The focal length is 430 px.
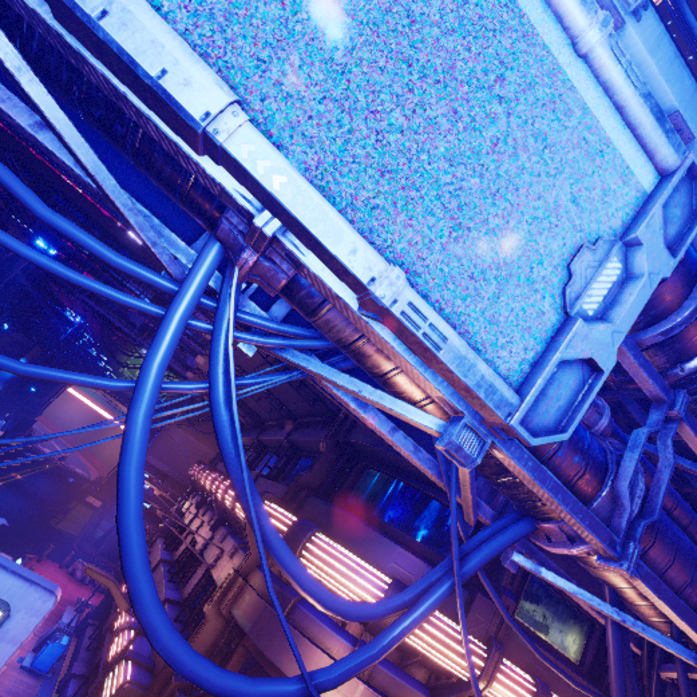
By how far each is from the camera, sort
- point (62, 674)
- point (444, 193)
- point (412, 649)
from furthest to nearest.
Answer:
point (62, 674)
point (412, 649)
point (444, 193)

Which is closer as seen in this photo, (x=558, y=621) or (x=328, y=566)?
(x=328, y=566)

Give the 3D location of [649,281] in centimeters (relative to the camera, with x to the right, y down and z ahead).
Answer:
(257, -56, 352)

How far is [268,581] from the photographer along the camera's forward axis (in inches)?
144

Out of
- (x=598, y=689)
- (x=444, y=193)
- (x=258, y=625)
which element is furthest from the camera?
(x=598, y=689)

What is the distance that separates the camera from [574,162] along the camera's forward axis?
353 centimetres

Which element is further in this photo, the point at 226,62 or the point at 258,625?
the point at 258,625

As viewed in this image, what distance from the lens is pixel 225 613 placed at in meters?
9.34

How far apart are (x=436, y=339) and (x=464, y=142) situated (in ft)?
4.91

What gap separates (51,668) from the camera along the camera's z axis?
16.8 meters

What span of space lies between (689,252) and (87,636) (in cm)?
2592

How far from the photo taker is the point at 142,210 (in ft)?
16.1

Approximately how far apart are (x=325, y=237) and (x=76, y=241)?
2.96 m

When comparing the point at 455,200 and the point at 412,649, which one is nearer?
the point at 455,200

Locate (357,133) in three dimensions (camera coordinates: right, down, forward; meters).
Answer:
(0.08, -1.41, 2.95)

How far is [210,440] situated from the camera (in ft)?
119

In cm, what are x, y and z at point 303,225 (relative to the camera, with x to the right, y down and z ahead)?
(-26, -73, 266)

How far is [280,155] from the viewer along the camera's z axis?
8.69 ft

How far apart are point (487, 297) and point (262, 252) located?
1957mm

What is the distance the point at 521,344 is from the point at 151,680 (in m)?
12.0

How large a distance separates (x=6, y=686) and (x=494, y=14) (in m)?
22.2

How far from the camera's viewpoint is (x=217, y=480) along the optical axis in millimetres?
16176

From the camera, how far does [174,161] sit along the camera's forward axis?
3.82 metres
